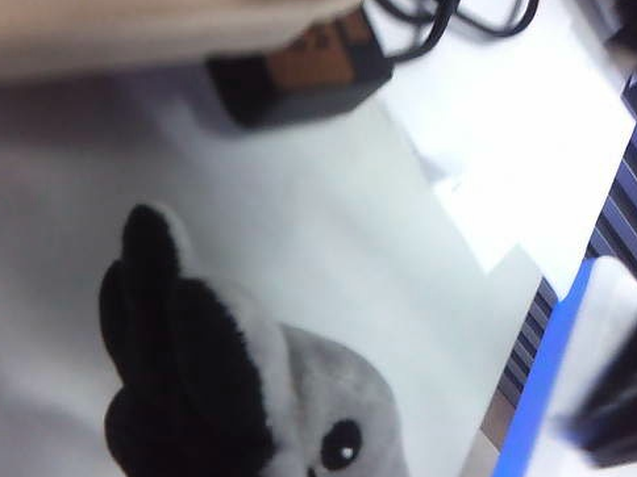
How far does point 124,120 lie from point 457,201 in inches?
7.07

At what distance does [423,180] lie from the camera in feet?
1.024

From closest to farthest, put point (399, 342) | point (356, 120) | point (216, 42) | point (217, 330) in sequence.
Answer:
1. point (217, 330)
2. point (216, 42)
3. point (399, 342)
4. point (356, 120)

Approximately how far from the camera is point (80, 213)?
206 mm

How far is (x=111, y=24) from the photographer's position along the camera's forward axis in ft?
0.494

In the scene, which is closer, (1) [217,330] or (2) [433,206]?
(1) [217,330]

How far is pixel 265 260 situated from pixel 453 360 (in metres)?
0.112

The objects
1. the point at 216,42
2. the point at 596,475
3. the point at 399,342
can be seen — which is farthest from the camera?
the point at 596,475

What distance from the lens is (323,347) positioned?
0.398 ft

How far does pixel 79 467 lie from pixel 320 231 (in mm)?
130

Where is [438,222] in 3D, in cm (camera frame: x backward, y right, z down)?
(-31.1, 6.3, -0.8)

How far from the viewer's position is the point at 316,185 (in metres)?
0.270

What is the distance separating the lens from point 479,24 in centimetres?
36.1

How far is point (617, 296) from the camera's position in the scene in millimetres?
393

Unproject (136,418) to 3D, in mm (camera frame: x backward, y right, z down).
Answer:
(-117, -35, 35)

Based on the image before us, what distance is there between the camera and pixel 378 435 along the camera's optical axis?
0.118m

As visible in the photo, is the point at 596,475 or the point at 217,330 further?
the point at 596,475

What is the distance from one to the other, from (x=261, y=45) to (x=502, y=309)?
19.7 centimetres

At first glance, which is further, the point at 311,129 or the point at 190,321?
the point at 311,129

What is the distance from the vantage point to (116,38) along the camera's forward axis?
153 mm

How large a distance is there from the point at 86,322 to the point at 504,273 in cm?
22.4

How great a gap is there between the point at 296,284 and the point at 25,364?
0.341ft

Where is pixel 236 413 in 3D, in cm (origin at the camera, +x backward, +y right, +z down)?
(-9.6, -1.3, 2.8)
